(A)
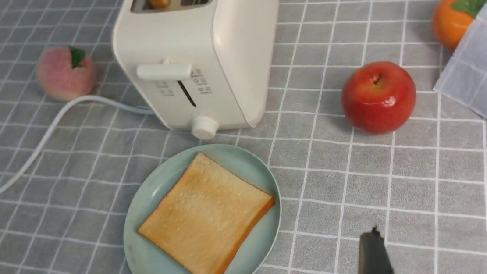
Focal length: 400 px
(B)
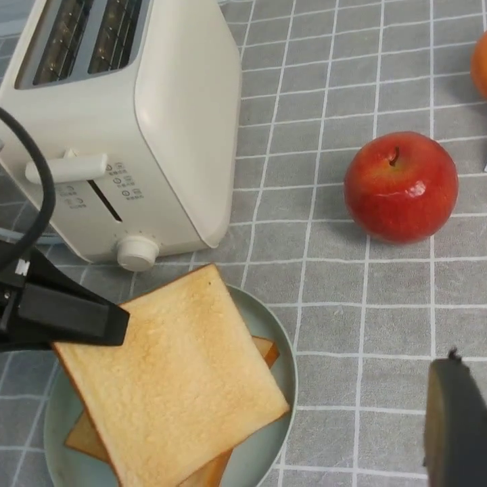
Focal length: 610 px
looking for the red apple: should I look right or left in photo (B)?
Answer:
right
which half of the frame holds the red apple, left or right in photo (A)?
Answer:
right
